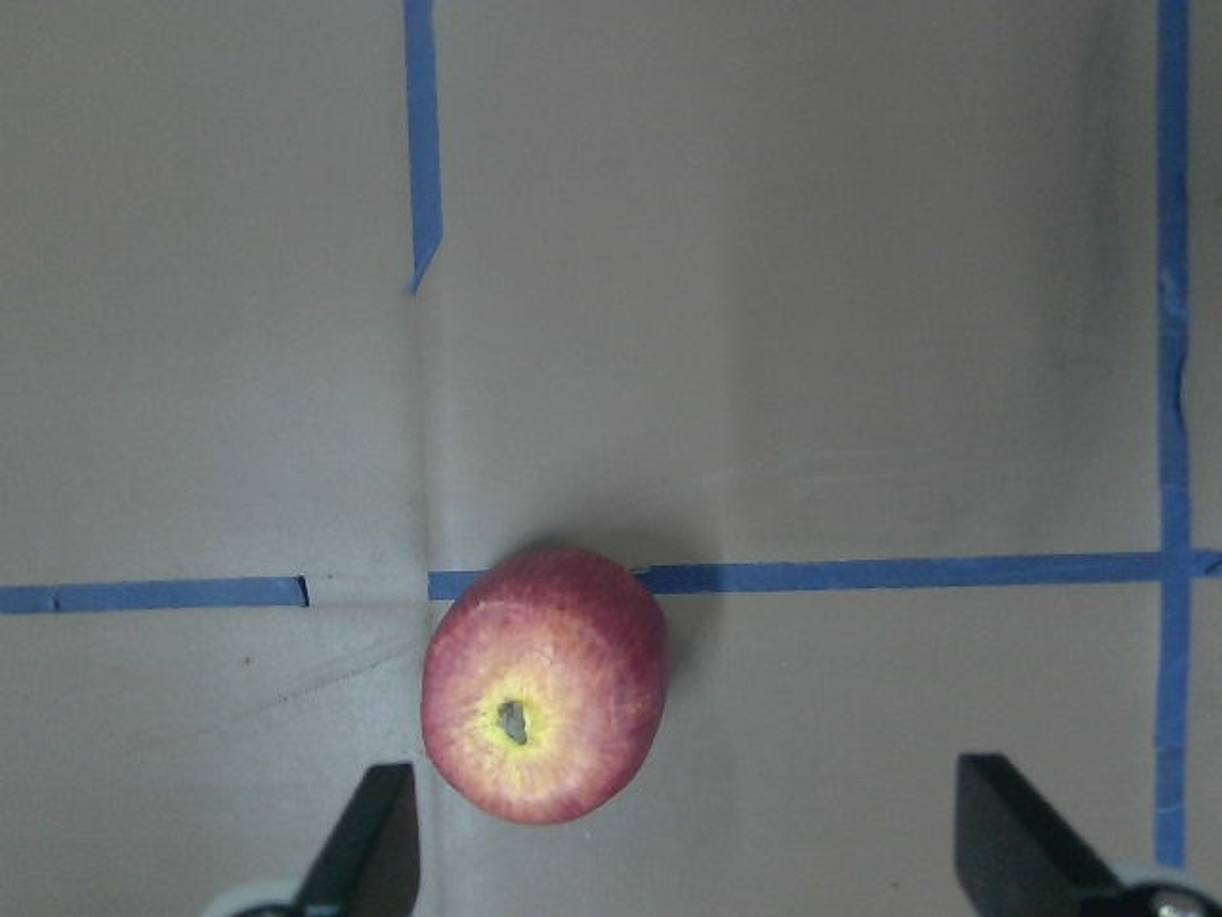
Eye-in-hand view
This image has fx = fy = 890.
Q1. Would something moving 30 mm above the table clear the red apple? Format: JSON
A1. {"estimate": false}

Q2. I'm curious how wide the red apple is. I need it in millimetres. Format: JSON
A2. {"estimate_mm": 67}

